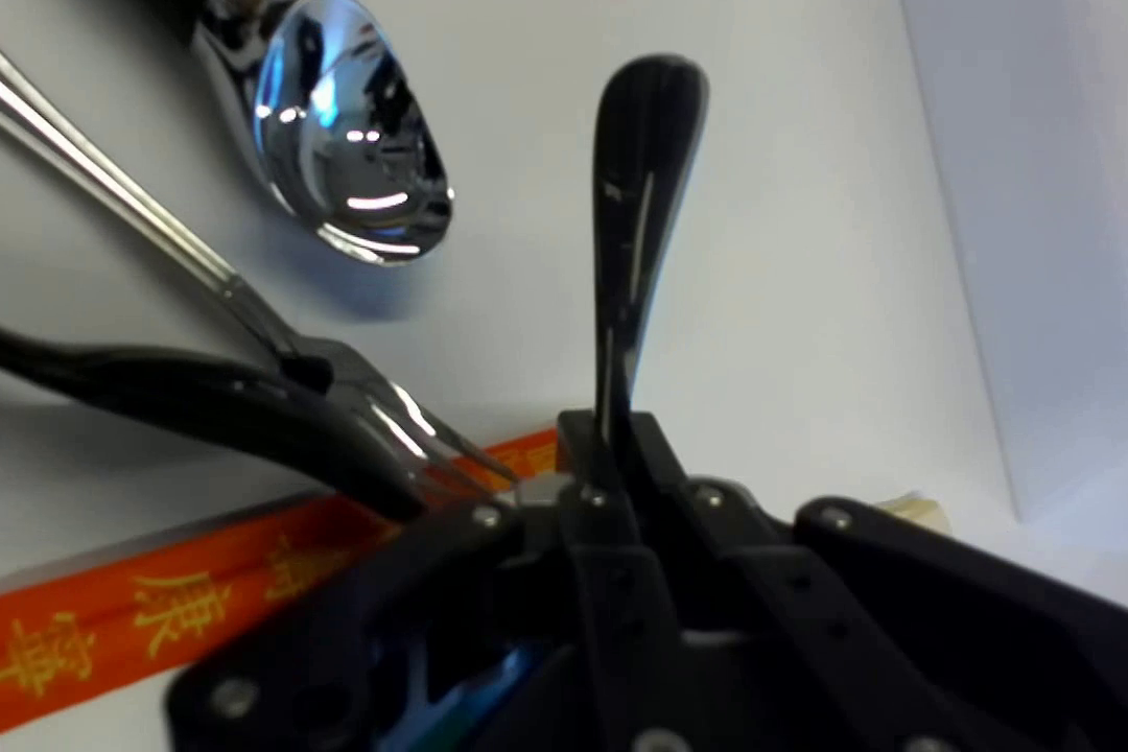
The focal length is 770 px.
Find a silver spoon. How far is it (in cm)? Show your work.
Location: (322, 113)
Endpoints: (246, 160), (404, 79)
Apparent span = √((404 − 246)² + (160 − 79)²) = 178 px
Actual span ≈ 4.2 cm
Depth = focal length × actual span / apparent span = 770 × 4.2 / 178 = 18.2 cm
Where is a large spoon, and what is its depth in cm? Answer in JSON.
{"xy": [652, 102], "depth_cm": 13.5}
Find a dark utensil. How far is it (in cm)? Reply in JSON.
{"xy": [188, 393], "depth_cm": 15.2}
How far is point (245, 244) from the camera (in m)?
0.188
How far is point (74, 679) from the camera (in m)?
0.163
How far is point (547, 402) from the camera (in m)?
0.230
